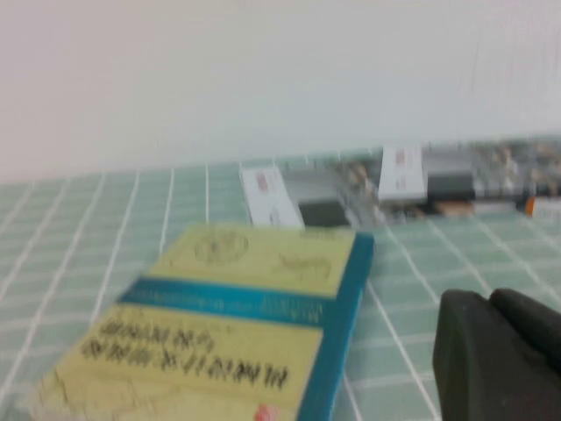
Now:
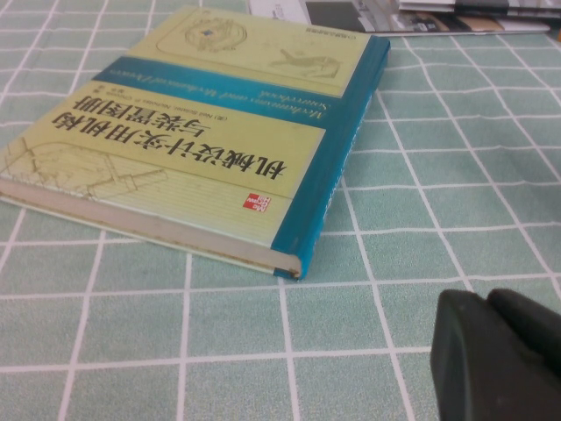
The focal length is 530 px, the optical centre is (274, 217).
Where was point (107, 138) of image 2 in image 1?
[129, 362]
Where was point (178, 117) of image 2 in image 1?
[191, 333]
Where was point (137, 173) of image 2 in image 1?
[156, 395]
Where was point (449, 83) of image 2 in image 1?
[431, 268]
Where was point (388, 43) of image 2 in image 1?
[372, 237]
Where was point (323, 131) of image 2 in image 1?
[321, 332]
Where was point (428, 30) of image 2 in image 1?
[406, 217]
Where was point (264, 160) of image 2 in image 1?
[270, 367]
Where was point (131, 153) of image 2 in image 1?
[151, 374]
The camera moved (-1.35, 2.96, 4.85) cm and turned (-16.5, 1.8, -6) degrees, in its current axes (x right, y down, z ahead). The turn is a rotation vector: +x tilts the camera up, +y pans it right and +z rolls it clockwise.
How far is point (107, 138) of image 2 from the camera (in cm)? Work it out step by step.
Same point in image 1: (129, 362)
Lens distortion: small
Corrected for the turn = (129, 362) rotated by (16.5, -1.8, 6) degrees = (110, 190)
Shift in y = 190 − 138 = 52 px
Pixels from centre = 190 − 217 = -27 px
Depth = (focal length × move down − pixels from centre × move ahead) ÷ shift = (530 × 2.96 − (-27) × 4.85) ÷ 52 = (1568.8 − (-130.95)) ÷ 52 = 1699.75 ÷ 52 = 32.7 cm
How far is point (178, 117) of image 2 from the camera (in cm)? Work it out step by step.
Same point in image 1: (191, 333)
Lens distortion: small
Corrected for the turn = (191, 333) rotated by (16.5, -1.8, 6) degrees = (172, 169)
Shift in y = 169 − 117 = 52 px
Pixels from centre = 169 − 217 = -48 px
Depth = (focal length × move down − pixels from centre × move ahead) ÷ shift = (530 × 2.96 − (-48) × 4.85) ÷ 52 = (1568.8 − (-232.8)) ÷ 52 = 1801.6 ÷ 52 = 34.6 cm
